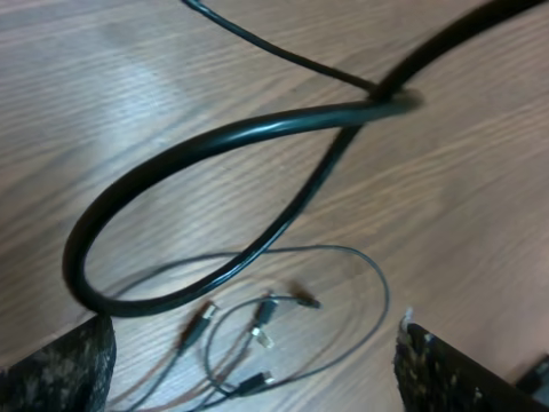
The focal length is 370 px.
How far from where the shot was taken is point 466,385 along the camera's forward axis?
0.219ft

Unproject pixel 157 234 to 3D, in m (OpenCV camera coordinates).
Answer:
(-0.093, 0.022, 0.293)

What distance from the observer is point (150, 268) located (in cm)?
29.3

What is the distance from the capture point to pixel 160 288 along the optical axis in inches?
11.75

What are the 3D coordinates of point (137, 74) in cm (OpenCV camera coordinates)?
(-10.2, -9.8, 27.4)

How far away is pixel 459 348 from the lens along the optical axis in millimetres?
471

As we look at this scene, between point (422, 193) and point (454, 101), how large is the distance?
0.361ft

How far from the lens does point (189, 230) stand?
303 millimetres

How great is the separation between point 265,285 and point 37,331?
183mm

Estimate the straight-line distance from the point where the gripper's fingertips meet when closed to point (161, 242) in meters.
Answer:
0.22

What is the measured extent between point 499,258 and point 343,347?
0.824 feet

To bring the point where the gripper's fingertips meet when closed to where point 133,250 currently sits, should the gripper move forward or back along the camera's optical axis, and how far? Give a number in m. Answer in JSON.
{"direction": "forward", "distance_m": 0.191}

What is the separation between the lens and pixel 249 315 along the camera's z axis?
33.6 cm

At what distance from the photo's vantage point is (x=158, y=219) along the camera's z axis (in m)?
0.29

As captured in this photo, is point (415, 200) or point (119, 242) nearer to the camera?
point (119, 242)

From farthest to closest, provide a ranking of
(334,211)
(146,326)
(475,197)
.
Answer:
(475,197) > (334,211) > (146,326)

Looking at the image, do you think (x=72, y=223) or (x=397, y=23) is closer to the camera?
(x=72, y=223)

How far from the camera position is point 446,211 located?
17.05 inches

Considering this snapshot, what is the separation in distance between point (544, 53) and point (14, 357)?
0.65 meters

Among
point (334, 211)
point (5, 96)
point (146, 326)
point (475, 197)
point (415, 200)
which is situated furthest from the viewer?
point (475, 197)

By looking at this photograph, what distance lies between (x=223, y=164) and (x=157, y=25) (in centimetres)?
11.6

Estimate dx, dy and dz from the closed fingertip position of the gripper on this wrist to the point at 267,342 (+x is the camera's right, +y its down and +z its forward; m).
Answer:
(-0.003, 0.090, 0.242)

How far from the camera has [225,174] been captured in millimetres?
312

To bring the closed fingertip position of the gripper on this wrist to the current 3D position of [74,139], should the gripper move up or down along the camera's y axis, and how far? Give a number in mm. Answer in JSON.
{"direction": "up", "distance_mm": 82}

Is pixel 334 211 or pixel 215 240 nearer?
pixel 215 240

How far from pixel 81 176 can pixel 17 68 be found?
82mm

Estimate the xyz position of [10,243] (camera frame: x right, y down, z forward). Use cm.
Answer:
(-18.3, 2.6, 24.9)
